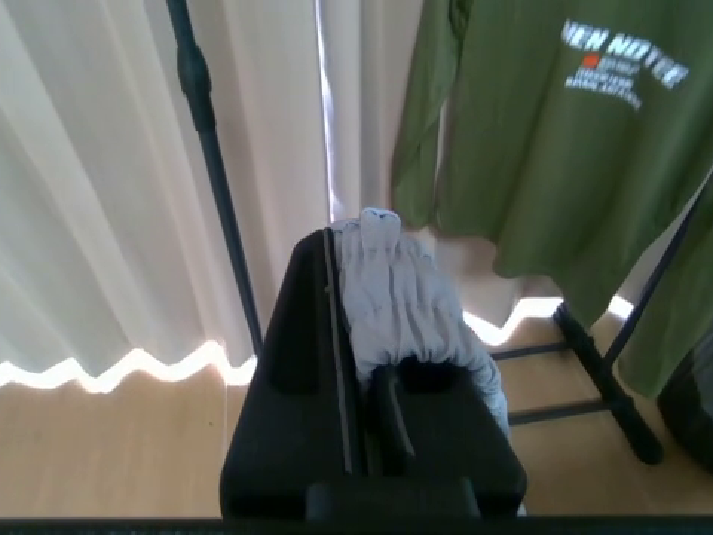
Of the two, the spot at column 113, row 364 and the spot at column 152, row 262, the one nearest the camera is the spot at column 152, row 262.
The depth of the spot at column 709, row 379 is 0.93 meters.
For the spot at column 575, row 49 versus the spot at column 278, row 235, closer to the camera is the spot at column 575, row 49.
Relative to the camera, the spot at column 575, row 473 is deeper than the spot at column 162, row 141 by 0.24 meters.
